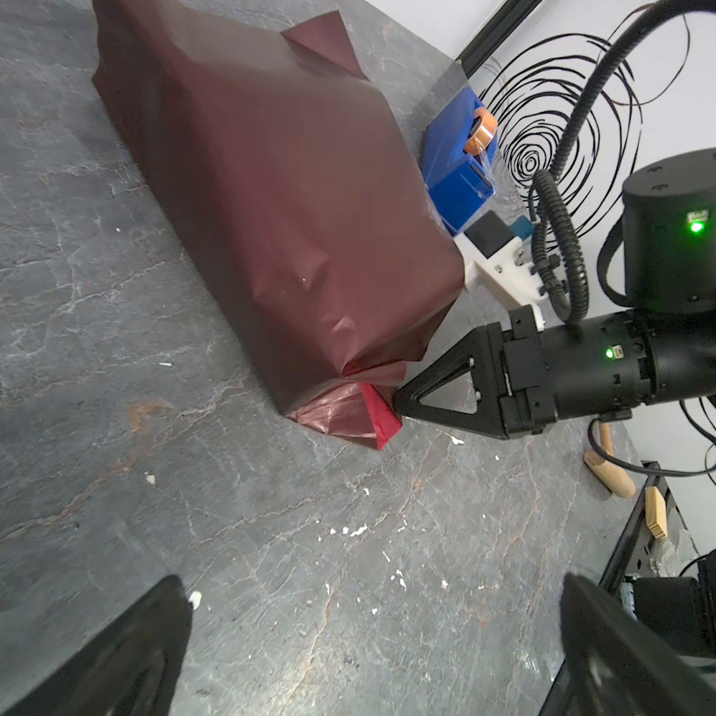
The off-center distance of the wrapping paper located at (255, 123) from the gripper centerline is 0.059 metres to the left.
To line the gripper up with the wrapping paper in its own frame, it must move 0.097 metres up.
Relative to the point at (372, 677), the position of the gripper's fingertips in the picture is higher.
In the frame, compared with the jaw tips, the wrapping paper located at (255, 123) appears higher.
